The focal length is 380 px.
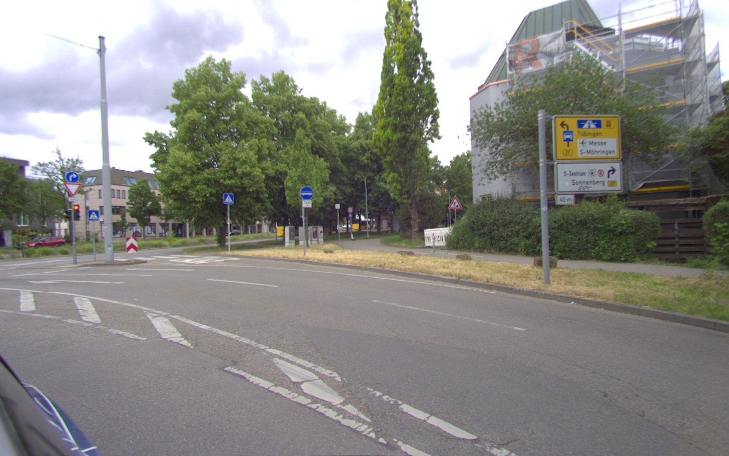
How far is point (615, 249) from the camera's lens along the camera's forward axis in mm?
13436

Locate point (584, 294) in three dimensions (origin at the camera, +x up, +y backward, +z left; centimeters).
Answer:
(-124, -718, -427)

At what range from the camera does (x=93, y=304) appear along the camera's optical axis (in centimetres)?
786

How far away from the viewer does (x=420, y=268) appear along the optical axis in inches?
434

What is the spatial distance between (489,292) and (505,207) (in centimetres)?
998

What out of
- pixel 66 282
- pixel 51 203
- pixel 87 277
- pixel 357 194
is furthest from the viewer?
pixel 51 203

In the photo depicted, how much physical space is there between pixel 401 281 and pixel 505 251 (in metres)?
9.08

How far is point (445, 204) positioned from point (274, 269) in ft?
54.7

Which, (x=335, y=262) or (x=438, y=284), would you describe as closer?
(x=438, y=284)

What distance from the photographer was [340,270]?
504 inches

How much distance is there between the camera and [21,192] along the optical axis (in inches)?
1996

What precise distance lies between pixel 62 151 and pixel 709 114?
6199cm

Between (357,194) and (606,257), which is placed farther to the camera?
(357,194)

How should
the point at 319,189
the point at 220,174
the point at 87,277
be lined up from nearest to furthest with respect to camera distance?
the point at 87,277, the point at 319,189, the point at 220,174

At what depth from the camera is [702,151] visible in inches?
649

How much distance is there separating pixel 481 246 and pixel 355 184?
25261 millimetres

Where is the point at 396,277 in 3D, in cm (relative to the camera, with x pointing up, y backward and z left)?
(-144, -1095, -108)

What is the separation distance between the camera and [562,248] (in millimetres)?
15004

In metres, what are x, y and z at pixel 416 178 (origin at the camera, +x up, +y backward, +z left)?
(3.15, -25.17, -3.82)

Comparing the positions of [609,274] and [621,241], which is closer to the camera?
[609,274]

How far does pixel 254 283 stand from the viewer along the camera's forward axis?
1017 centimetres

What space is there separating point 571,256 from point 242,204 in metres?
20.9

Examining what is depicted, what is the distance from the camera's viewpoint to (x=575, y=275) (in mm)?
9374
